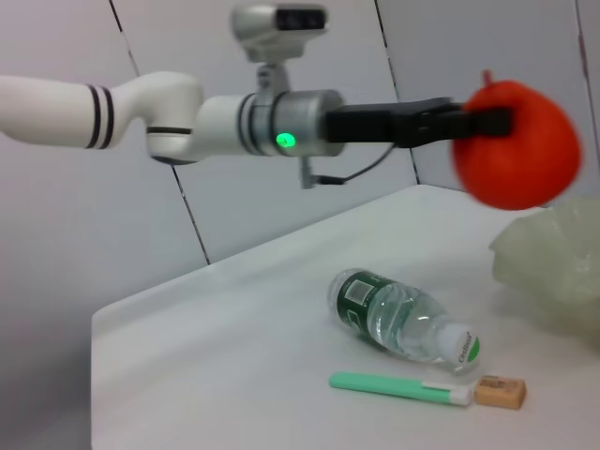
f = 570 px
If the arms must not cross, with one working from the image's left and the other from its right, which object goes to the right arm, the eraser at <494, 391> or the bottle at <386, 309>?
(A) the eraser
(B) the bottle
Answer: A
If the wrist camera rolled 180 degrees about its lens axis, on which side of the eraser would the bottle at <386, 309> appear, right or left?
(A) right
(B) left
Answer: A
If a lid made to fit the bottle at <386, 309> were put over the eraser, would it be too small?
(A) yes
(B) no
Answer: B
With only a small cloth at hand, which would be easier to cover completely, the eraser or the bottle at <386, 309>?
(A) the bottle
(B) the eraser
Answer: B
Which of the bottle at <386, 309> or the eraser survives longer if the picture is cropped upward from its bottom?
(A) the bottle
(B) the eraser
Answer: A
